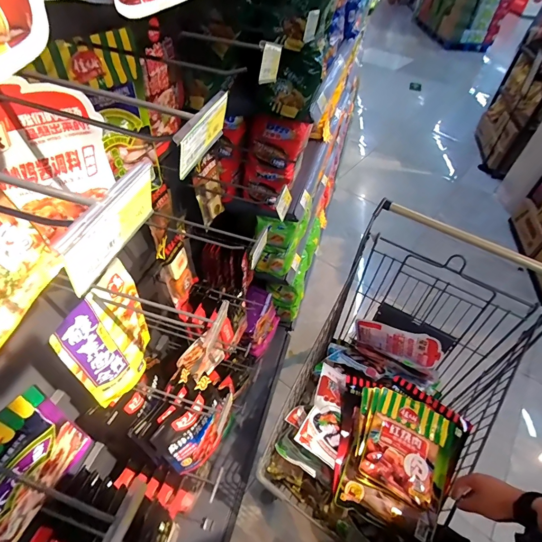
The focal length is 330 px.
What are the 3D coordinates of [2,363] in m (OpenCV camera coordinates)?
(-0.465, 0.159, 0.569)

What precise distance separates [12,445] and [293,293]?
1.05m

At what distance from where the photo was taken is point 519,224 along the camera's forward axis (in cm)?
210.8

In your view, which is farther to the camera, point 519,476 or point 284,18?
point 519,476

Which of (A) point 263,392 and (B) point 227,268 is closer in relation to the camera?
(B) point 227,268

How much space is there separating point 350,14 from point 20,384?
1.52 m

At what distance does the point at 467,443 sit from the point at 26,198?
985 millimetres

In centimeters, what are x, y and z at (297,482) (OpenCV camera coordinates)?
(6.8, 53.7, 83.8)

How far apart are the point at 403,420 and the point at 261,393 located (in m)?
0.67

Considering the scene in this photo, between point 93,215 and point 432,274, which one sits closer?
point 93,215

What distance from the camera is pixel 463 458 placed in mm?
750

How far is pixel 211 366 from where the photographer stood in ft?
3.25

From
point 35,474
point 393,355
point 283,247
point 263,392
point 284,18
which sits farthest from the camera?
point 263,392

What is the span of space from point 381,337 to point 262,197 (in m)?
0.58

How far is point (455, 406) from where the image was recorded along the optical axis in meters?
1.01

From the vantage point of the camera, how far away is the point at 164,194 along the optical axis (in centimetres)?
83.3

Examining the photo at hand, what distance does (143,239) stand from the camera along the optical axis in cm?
90.2

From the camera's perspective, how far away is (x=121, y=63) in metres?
0.52

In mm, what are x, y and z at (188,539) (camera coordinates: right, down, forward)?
(-252, 819, 1003)

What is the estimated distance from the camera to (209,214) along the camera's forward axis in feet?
3.23

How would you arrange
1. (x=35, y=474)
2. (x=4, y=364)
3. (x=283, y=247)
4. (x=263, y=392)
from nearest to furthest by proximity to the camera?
1. (x=35, y=474)
2. (x=4, y=364)
3. (x=283, y=247)
4. (x=263, y=392)

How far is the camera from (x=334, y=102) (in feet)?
4.95

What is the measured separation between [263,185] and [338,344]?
59.6 cm
